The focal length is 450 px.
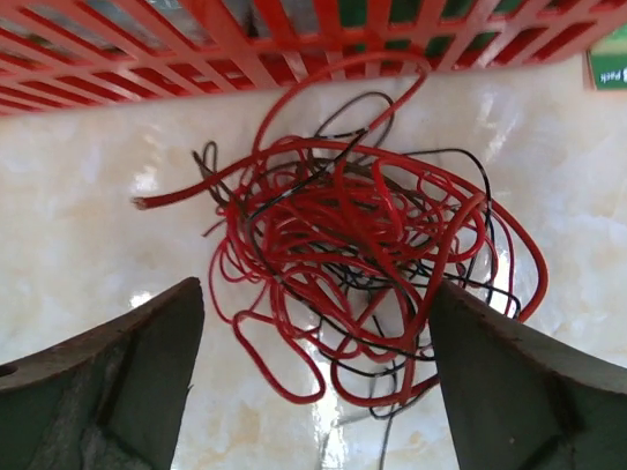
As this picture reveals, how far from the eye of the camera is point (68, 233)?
22.9 centimetres

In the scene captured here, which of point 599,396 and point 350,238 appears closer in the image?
point 599,396

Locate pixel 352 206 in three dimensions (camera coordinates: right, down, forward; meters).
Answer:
(0.015, -0.011, 0.170)

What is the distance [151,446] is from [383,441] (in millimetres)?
129

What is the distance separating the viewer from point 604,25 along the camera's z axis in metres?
0.141

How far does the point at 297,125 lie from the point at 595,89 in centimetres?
13.3

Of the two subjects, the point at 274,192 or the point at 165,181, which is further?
the point at 165,181

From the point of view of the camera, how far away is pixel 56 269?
0.229m

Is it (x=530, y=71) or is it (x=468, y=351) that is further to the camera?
(x=530, y=71)

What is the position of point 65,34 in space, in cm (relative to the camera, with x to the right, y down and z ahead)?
(-7.1, -5.8, 12.9)

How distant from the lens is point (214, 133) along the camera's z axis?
21.8 cm

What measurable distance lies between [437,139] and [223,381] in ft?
0.491

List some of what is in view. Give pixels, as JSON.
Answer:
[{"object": "cables", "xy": [361, 244]}]

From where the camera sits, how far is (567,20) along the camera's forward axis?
13.4 centimetres

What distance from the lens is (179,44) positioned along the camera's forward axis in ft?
0.463

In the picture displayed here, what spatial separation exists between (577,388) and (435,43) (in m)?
0.130

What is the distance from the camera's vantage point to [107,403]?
8.3 centimetres

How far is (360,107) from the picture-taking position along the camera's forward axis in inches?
8.13
